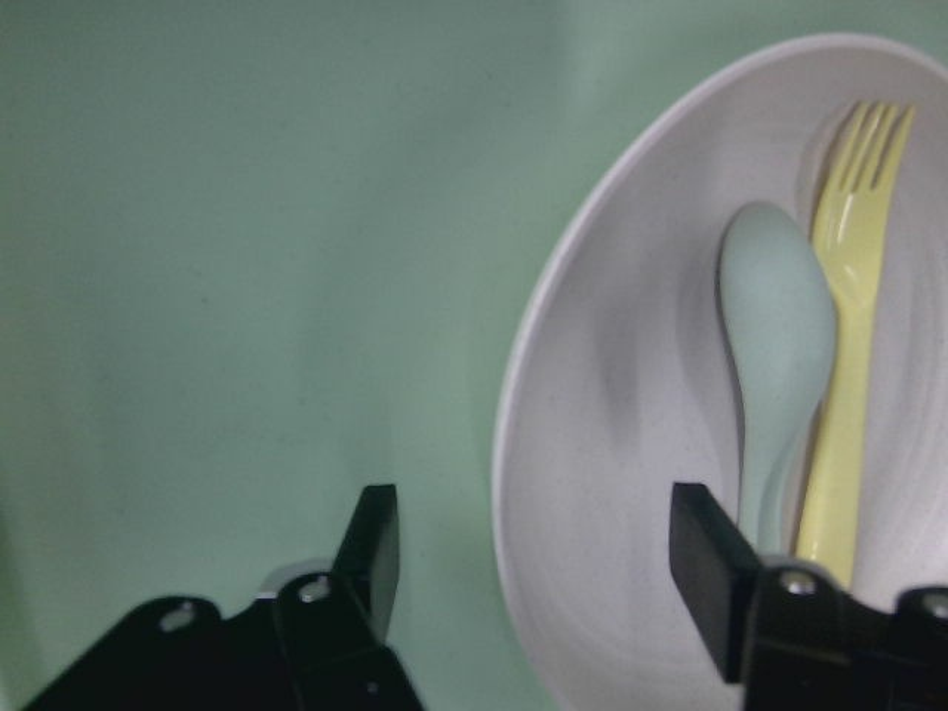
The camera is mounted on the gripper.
<question>Could you estimate how far the fork is from the camera?</question>
<answer>I'd say 20.0 cm.</answer>
<question>Determine the left-right offset of the fork from the fingertips.</question>
<answer>For the fork: 9.3 cm to the right.</answer>
<question>Is 2 cm more than the distance from the fingertips to the plate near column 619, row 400?</question>
<answer>No.</answer>
